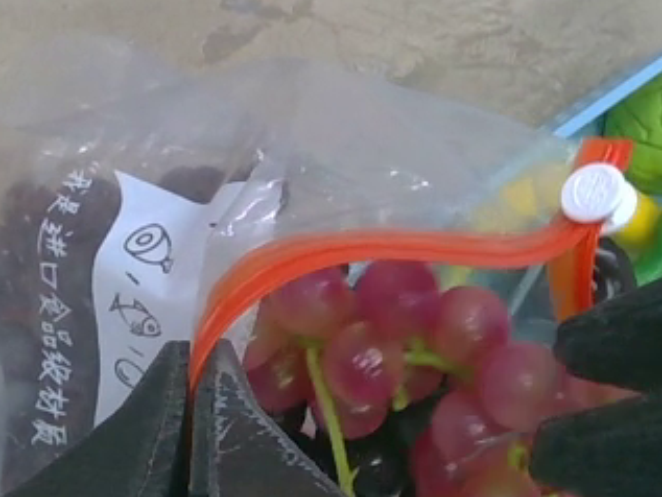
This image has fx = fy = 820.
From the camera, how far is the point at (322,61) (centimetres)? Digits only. 39.2
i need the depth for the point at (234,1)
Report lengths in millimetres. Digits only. 373
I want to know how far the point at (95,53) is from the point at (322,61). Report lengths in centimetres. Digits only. 11.1
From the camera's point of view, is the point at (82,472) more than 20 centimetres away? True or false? False
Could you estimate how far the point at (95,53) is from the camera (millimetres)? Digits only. 337
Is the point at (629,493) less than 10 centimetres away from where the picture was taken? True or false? False
